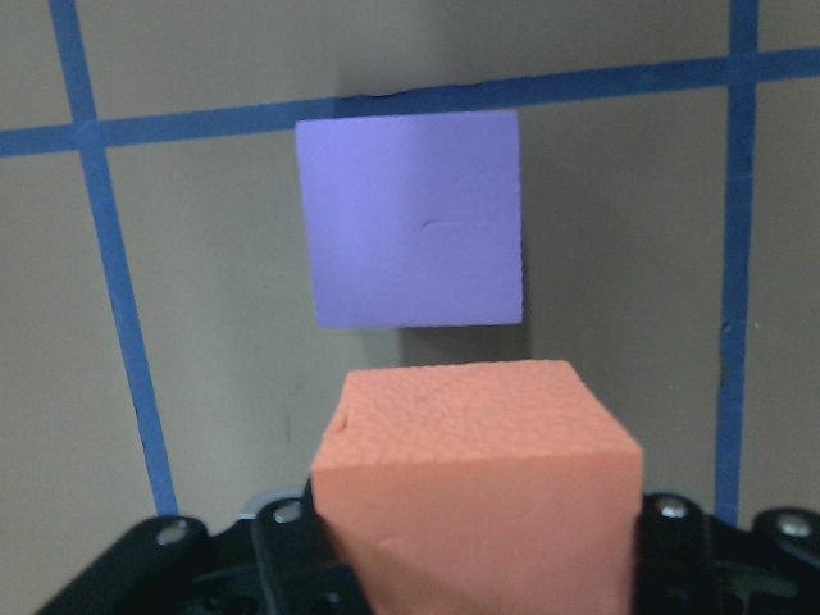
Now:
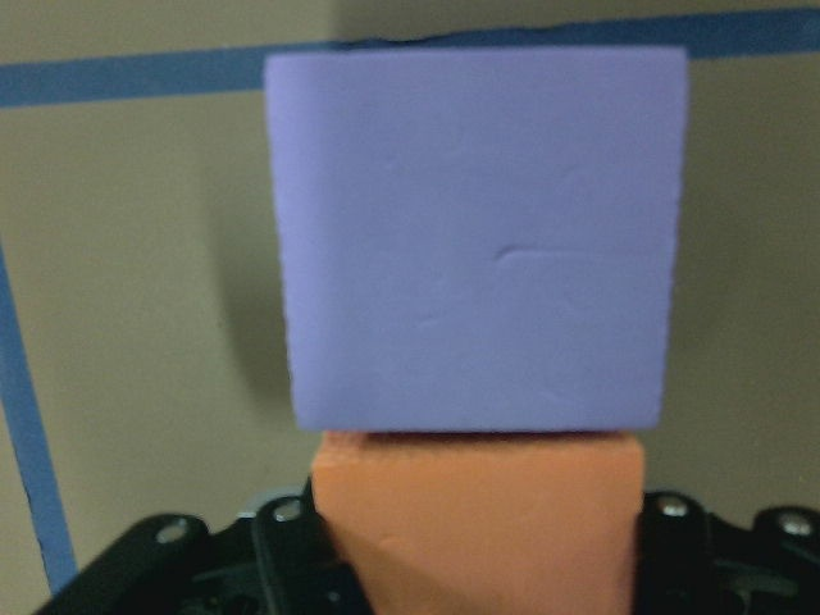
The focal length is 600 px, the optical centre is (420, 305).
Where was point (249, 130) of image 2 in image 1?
[282, 155]
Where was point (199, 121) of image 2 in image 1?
[250, 150]
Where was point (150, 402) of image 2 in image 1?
[219, 339]
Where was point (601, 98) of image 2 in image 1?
[472, 139]
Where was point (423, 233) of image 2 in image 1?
[382, 214]
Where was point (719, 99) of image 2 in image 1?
[588, 126]
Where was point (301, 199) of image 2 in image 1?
[317, 197]
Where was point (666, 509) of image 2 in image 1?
on the gripper
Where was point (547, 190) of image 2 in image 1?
[448, 189]
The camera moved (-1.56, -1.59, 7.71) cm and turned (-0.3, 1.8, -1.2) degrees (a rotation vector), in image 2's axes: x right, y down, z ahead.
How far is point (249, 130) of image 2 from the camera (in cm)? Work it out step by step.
In image 1: (282, 155)
Lens distortion: small
Without the rotation = (282, 155) rotated by (0.3, -1.8, 1.2) degrees = (265, 147)
Shift in y = 147 − 130 = 17 px
Pixels from centre = 147 − 305 = -158 px
Depth = (focal length × move down − pixels from centre × move ahead) ÷ shift = (600 × (-1.59) − (-158) × 7.71) ÷ 17 = (-954 − (-1218.18)) ÷ 17 = 264.18 ÷ 17 = 15.5 cm
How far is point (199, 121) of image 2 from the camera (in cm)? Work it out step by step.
In image 1: (250, 150)
Lens distortion: small
Without the rotation = (250, 150) rotated by (0.3, -1.8, 1.2) degrees = (233, 141)
Shift in x = 233 − 199 = 34 px
Pixels from centre = 233 − 420 = -187 px
Depth = (focal length × move right − pixels from centre × move ahead) ÷ shift = (600 × (-1.56) − (-187) × 7.71) ÷ 34 = (-936 − (-1441.77)) ÷ 34 = 505.77 ÷ 34 = 14.9 cm
